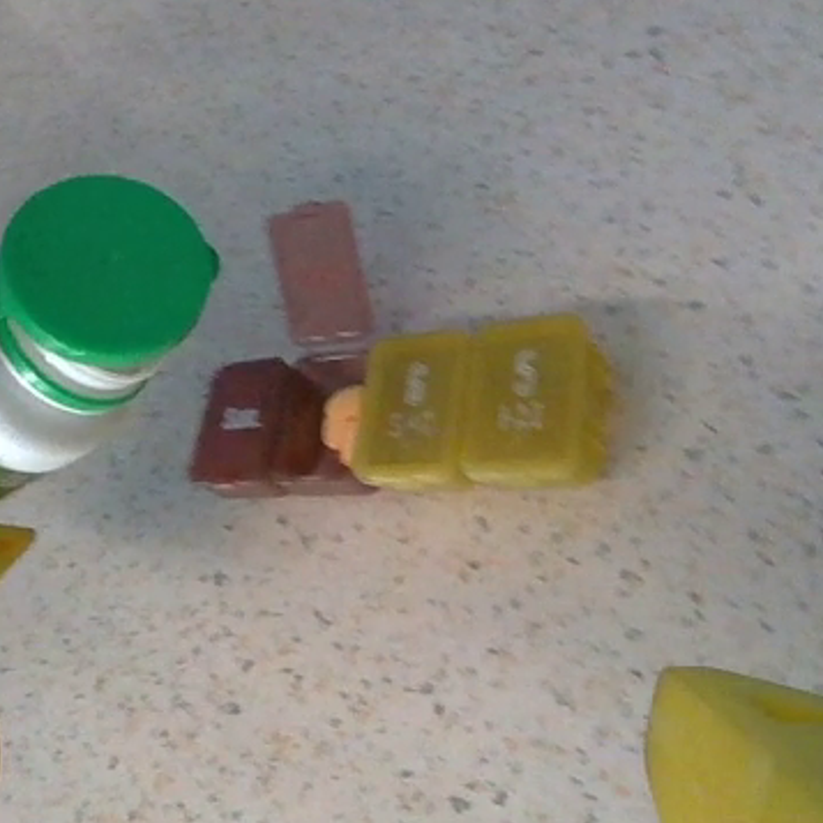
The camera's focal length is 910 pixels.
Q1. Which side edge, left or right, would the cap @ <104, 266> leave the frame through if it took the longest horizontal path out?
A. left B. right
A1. B.

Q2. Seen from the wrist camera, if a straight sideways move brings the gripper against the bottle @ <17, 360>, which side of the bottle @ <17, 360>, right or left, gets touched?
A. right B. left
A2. A.

